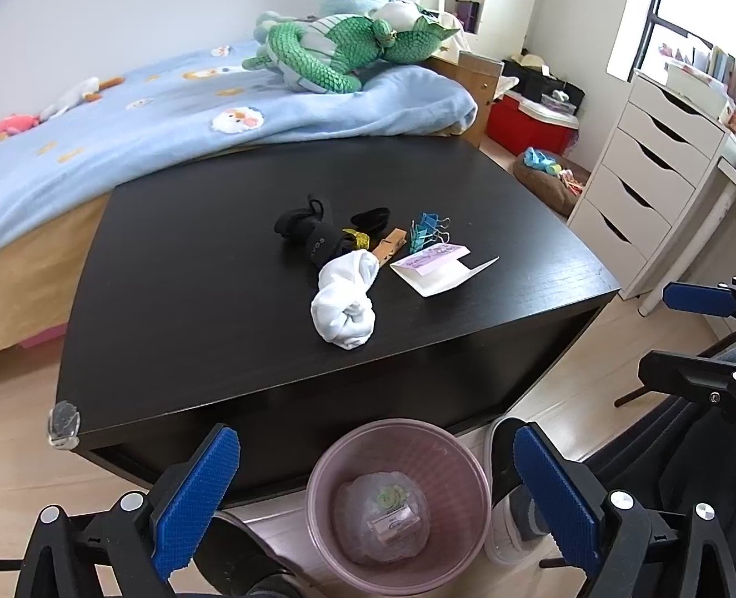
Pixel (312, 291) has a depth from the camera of 0.28 meters.
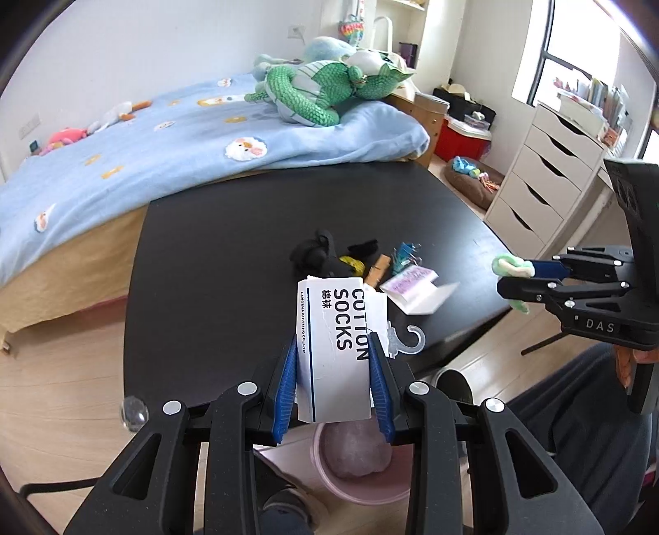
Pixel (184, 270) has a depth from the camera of 0.29 meters.
